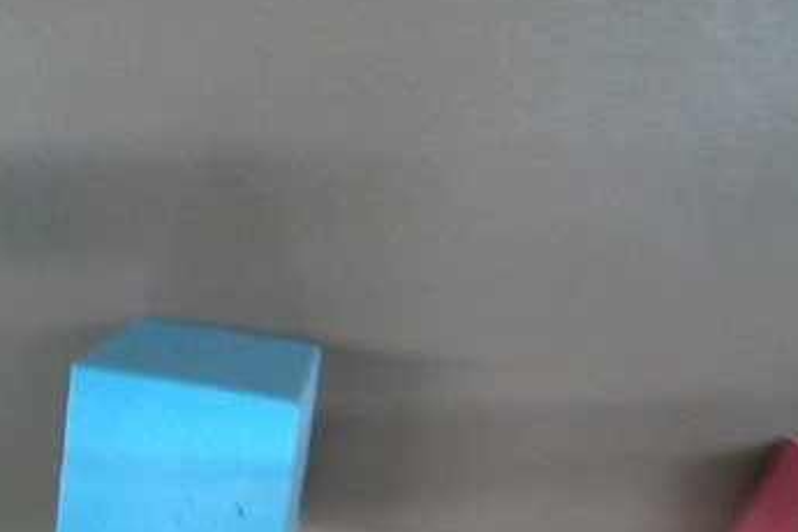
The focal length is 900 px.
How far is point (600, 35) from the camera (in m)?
0.259
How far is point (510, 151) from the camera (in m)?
0.266
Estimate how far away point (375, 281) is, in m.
0.275
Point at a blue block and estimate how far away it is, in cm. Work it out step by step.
Position in the image: (190, 417)
Endpoints: (65, 447), (301, 481)
Apparent size = √((301 − 65)² + (481 − 447)²) = 238 px
Actual size ≈ 6.0 cm
Distance from the camera = focal length × actual size / apparent size = 900 × 6.0 / 238 = 22.7 cm
